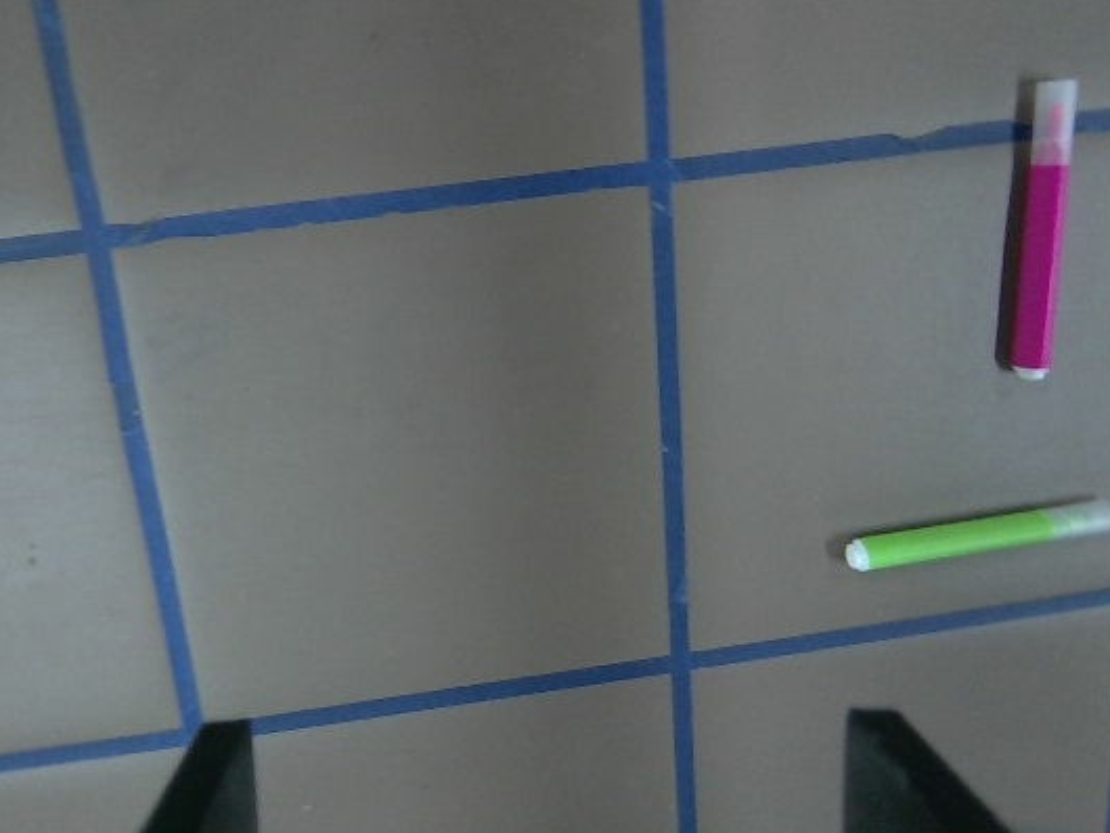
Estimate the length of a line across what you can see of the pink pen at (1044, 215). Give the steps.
Real size ≈ 13.2 cm
Endpoints: (1029, 379), (1058, 79)
Apparent size = √((1058 − 1029)² + (379 − 79)²) = 301 px
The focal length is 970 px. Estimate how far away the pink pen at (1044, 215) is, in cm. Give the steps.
Distance from the camera = focal length × real size ÷ apparent size = 970 × 13.2 ÷ 301 = 42.5 cm
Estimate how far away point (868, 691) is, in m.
0.497
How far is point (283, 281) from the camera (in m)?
0.414
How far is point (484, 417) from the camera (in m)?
0.439
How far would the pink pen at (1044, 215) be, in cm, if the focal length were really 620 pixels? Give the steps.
Distance from the camera = focal length × real size ÷ apparent size = 620 × 13.2 ÷ 301 = 27.2 cm
